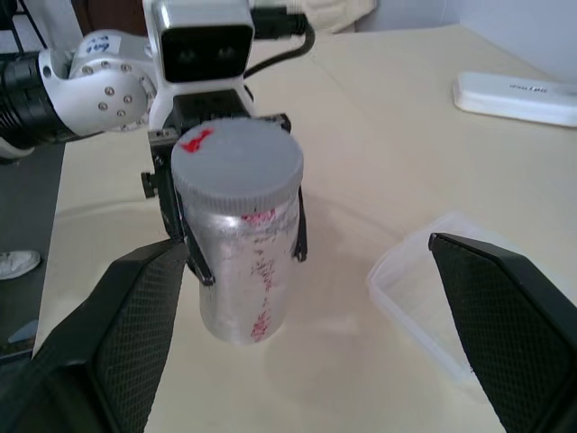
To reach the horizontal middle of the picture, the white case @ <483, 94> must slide left.
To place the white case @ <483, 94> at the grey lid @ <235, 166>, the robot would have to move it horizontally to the left in the image.
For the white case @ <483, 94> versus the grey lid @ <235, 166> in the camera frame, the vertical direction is up.
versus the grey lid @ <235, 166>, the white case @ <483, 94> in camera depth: farther
